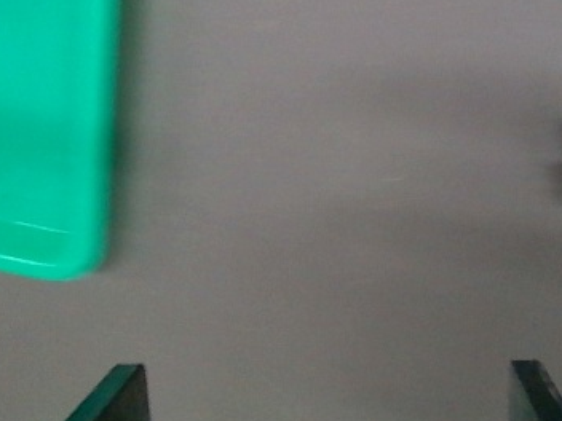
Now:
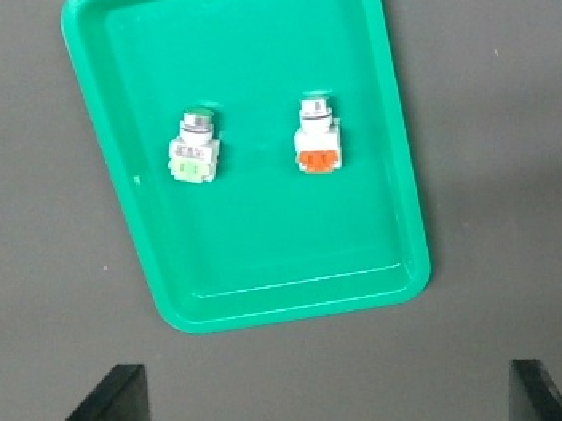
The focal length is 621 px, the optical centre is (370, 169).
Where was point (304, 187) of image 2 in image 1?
out of view
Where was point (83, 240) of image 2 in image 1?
out of view
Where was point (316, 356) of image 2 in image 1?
out of view
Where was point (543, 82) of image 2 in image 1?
[314, 87]
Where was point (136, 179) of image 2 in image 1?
out of view
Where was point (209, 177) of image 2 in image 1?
out of view
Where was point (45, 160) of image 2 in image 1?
out of view
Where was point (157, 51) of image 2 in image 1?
out of view
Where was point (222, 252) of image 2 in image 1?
out of view
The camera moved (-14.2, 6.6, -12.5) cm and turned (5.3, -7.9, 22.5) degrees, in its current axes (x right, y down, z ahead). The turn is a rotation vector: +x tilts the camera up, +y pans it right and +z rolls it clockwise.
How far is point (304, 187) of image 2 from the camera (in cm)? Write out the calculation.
Same point in image 1: out of view, so can't triangulate
Depth by eye ~ 57.3 cm
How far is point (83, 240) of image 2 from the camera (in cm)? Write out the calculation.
Same point in image 1: out of view, so can't triangulate
Depth by eye ~ 60.0 cm
